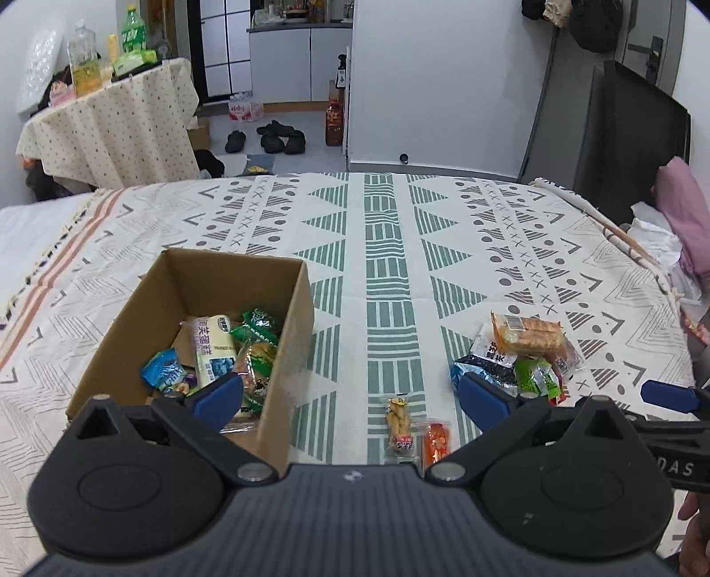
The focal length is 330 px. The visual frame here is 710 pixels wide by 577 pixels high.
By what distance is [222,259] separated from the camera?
0.30 metres

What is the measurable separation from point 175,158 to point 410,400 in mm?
914

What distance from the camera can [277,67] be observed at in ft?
6.97

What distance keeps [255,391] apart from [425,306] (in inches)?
8.84

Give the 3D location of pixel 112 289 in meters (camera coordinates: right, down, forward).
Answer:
(-0.357, -0.009, 0.398)

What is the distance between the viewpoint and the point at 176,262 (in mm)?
308

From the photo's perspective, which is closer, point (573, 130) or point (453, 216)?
point (453, 216)

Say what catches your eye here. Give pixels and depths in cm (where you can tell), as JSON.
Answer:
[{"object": "bedspread", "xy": [391, 249], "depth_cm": 47.1}, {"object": "open cardboard box", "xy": [291, 311], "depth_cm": 25.1}, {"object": "long white pack", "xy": [211, 346], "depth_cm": 29.3}, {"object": "dark headboard", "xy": [621, 133]}, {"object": "orange biscuit pack", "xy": [528, 335], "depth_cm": 30.2}]

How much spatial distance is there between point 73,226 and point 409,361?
0.73m

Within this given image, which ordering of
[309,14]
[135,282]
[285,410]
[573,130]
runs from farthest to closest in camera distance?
1. [309,14]
2. [573,130]
3. [135,282]
4. [285,410]

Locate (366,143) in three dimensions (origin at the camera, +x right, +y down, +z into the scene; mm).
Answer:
(72, -765, 1539)

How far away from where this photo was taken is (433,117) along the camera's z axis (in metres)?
1.40

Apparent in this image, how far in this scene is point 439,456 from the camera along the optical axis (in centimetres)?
24.2

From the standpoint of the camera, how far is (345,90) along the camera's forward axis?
1.55 meters

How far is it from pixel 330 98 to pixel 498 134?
1.17 m

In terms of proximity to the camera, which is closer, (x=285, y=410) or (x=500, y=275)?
(x=285, y=410)

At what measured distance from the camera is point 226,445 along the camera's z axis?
68 millimetres

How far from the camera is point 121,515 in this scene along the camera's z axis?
0.04m
